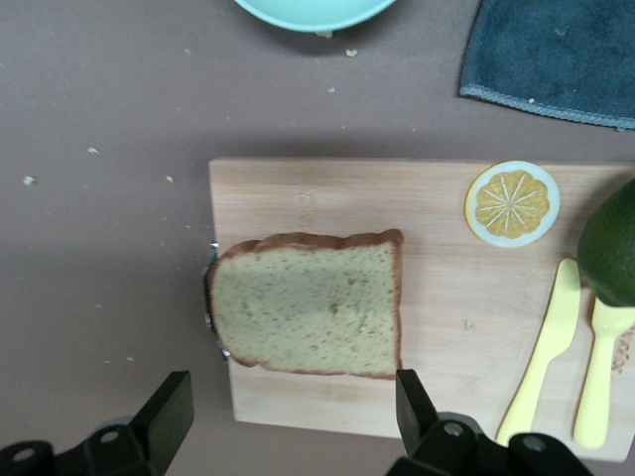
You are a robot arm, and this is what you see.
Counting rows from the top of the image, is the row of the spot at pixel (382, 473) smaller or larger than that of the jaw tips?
Larger.
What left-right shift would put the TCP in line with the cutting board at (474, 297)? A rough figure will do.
125mm right.
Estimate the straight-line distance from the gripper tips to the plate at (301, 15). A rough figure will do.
Roughly 196mm.
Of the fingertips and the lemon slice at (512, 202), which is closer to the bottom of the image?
The fingertips.
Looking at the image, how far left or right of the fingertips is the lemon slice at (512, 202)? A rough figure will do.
139mm right.
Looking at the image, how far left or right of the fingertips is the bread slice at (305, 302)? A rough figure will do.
1mm right.
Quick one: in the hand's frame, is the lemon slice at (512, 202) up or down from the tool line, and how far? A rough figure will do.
73mm up.
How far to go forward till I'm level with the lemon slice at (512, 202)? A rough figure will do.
Roughly 95mm.
